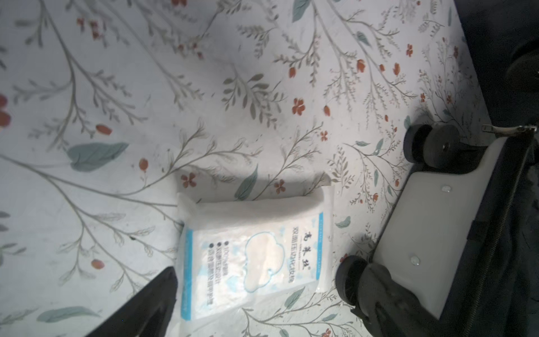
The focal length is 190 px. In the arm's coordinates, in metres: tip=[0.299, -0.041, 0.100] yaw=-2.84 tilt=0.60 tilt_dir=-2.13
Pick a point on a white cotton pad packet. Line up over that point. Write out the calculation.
White cotton pad packet: pixel (255, 248)
Going straight down, the gripper lands at: (233, 233)
Offset right in the picture ≈ 0.018 m
Offset up in the picture ≈ -0.015 m
Picture right, in the arm's axes = (cos(yaw), sin(yaw)) = (cos(-2.84), sin(-2.84)) = (-0.955, -0.297)
Picture up, in the arm's axes = (-sin(yaw), cos(yaw)) = (0.297, -0.955)
Move = offset right · picture right + offset up · picture up = 0.018 · (-0.955, -0.297) + (-0.015) · (0.297, -0.955) = (-0.022, 0.009) m
New position = tip + move = (0.299, -0.041) + (-0.022, 0.009) = (0.277, -0.032) m
Distance to move = √((-0.022)² + 0.009²) = 0.024 m
Lined up before moving (within 0.02 m)? 0.024 ≥ 0.02, so no
